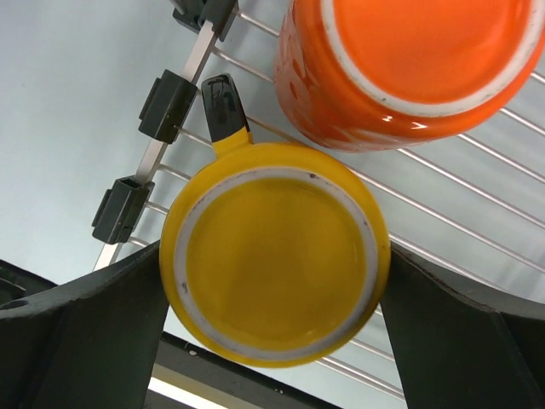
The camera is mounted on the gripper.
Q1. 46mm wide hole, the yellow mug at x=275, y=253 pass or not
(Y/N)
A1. N.

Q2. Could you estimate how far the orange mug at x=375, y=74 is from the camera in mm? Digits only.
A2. 101

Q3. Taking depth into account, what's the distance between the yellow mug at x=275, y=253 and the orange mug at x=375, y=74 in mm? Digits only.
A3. 66

